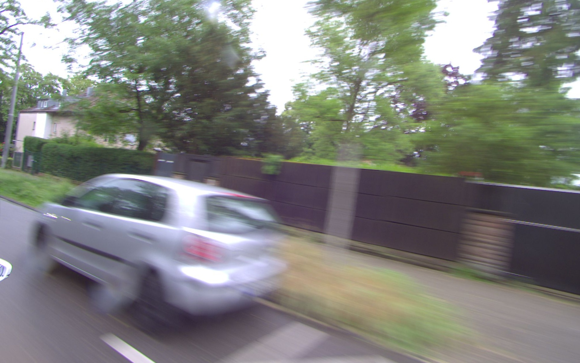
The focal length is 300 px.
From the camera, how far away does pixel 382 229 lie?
24.8ft

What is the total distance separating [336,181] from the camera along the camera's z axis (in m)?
8.26

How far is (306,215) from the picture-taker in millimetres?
8749

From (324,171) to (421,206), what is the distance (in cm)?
272

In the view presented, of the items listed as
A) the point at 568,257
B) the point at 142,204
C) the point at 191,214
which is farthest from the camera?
the point at 568,257

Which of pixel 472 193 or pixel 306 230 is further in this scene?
pixel 306 230

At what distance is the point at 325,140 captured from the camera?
2147 centimetres

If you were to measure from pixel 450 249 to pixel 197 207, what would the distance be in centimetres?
606

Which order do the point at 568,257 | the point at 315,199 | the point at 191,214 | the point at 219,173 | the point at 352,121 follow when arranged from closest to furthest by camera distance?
the point at 191,214 → the point at 352,121 → the point at 568,257 → the point at 315,199 → the point at 219,173

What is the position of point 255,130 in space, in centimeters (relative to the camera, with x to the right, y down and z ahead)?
(-160, -256, 1342)

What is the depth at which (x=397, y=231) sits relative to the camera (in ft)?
24.2

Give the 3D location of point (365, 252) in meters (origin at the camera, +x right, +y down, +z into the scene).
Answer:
(1.93, 1.56, 7.70)

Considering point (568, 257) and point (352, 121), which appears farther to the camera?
point (568, 257)

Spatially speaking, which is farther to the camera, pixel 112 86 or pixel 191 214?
pixel 112 86

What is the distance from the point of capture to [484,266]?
640 centimetres

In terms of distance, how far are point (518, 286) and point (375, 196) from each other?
346cm

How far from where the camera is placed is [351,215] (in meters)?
8.01

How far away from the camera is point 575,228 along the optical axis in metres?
6.05

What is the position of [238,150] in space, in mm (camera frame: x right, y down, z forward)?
(-2372, -1684, 13282)

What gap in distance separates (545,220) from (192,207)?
23.6 ft

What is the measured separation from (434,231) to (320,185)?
3.13 m

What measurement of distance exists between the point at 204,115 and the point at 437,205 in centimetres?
955

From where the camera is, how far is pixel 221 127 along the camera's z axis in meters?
11.3
